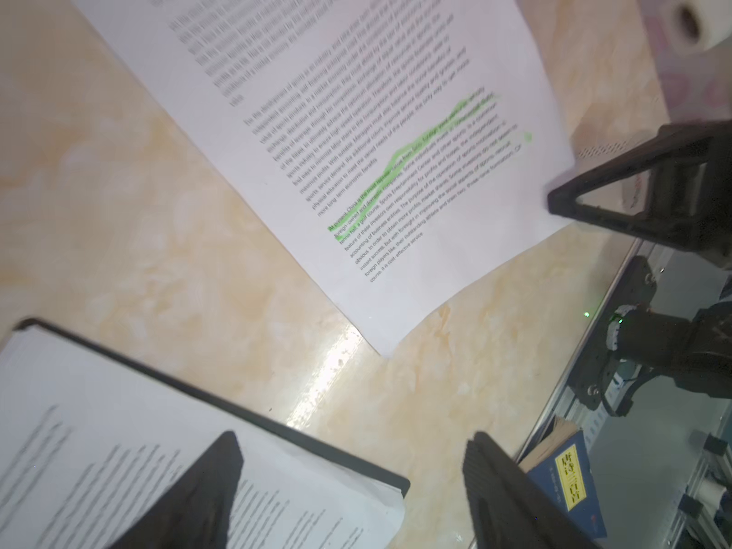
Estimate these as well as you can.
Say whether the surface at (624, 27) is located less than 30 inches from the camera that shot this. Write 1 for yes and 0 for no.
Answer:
1
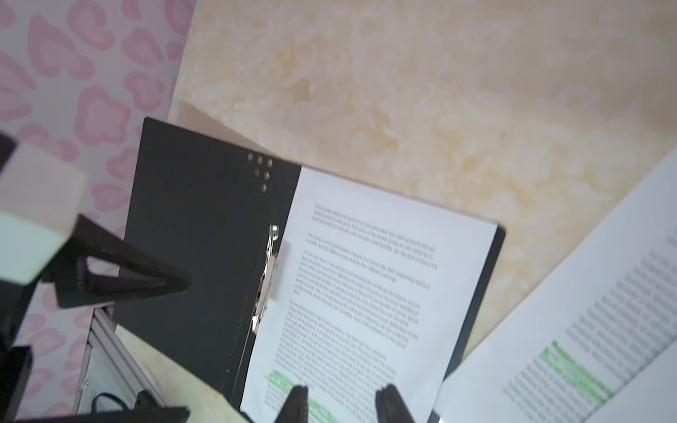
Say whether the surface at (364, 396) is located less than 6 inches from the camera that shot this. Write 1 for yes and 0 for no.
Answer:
0
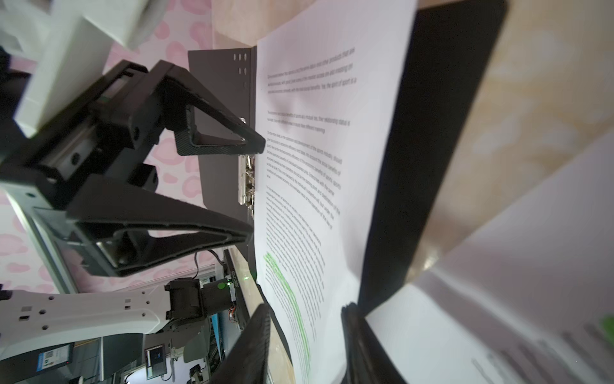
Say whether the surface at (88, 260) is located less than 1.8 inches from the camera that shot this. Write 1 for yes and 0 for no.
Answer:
0
